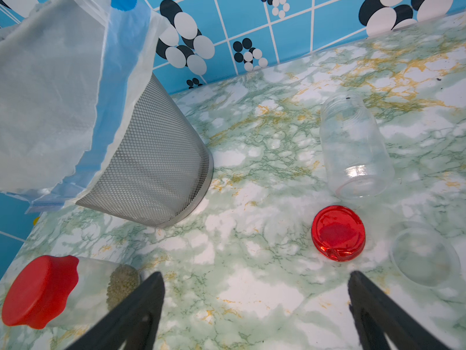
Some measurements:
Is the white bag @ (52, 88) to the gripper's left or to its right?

left

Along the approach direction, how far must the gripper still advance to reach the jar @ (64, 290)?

78 mm

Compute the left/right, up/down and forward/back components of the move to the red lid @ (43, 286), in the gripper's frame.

left by 226 mm, then down by 109 mm, then forward by 72 mm

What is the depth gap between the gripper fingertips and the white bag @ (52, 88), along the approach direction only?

91 mm

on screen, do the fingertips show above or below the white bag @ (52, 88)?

below

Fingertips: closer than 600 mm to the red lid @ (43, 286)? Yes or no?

yes

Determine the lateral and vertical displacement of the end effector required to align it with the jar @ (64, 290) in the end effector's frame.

left by 216 mm, then down by 126 mm

